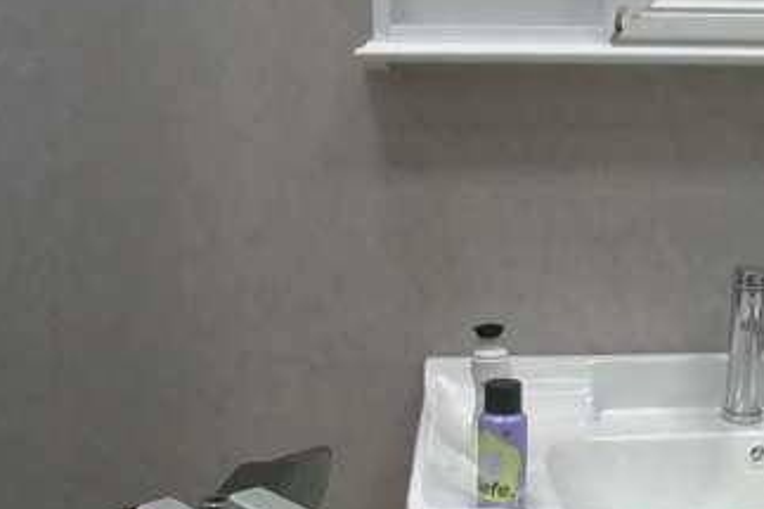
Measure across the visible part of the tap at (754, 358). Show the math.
True size ≈ 18.8 cm
Edges: (750, 423), (761, 271)
Size in the image = sqrt((761 - 750)^2 + (423 - 271)^2) = 152 px
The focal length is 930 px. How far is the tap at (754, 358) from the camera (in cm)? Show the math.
Depth = focal length * true size / size in the image = 930 * 18.8 / 152 = 115.0 cm
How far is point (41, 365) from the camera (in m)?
1.16
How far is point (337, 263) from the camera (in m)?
1.17
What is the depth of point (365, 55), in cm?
102.3
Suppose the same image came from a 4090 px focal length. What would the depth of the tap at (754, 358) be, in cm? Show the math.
Depth = focal length * true size / size in the image = 4090 * 18.8 / 152 = 505.9 cm
